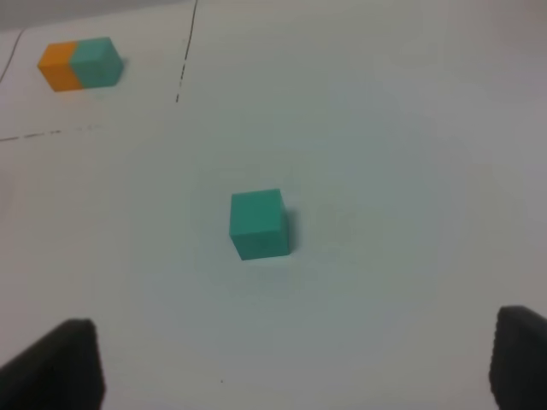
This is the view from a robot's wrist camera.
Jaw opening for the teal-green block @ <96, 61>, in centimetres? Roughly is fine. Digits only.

6

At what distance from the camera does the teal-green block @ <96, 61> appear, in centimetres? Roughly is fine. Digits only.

60

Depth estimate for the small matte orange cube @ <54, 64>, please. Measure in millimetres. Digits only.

609

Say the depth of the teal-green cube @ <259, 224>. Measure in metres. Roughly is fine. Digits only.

0.41

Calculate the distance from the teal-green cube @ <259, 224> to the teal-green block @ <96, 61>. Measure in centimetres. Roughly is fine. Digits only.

33

